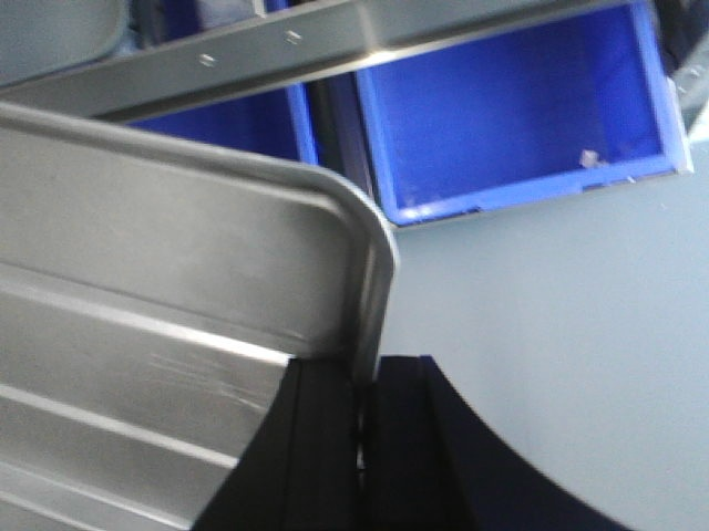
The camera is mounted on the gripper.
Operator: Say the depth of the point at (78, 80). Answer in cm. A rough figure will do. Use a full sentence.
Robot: In this image, the depth of the point at (78, 80) is roughly 32 cm.
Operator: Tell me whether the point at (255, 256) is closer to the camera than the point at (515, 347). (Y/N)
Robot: Y
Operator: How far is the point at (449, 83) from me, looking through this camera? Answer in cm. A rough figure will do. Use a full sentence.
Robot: The depth of the point at (449, 83) is 86 cm.
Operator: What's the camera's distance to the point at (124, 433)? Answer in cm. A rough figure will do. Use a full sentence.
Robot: From the lens, the point at (124, 433) is about 16 cm away.
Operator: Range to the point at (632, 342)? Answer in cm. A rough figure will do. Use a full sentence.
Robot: The point at (632, 342) sits 95 cm from the camera.
